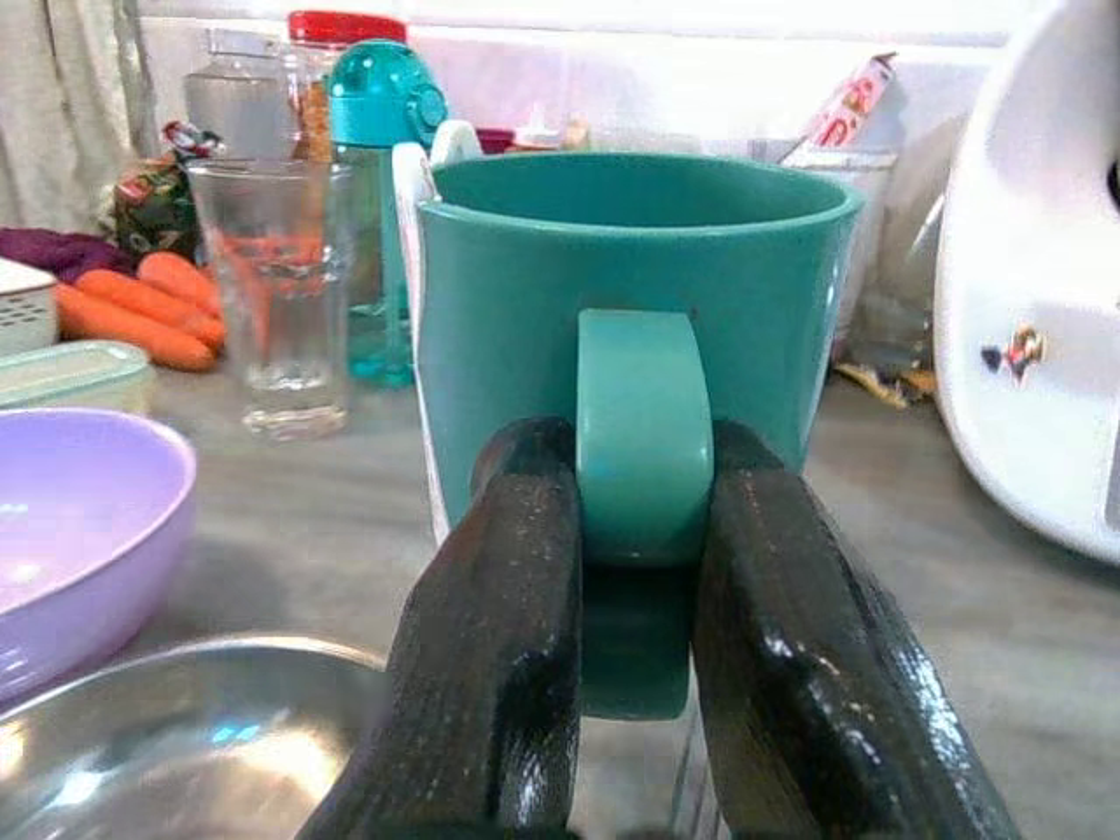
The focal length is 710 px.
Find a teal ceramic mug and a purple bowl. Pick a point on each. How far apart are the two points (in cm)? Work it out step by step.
Teal ceramic mug: pixel (643, 298), depth ≈ 9.7 cm
Purple bowl: pixel (95, 482), depth ≈ 27.8 cm
Difference in the image plane ≈ 20.1 cm
Depth difference = 27.8 - 9.7 = 18.1 cm
Straight-line distance = √(difference in the image plane² + depth difference²) = √(20.1² + 18.1²) = 27.0 cm
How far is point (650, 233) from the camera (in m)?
0.093
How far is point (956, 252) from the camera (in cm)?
38.0
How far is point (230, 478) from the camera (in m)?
0.365
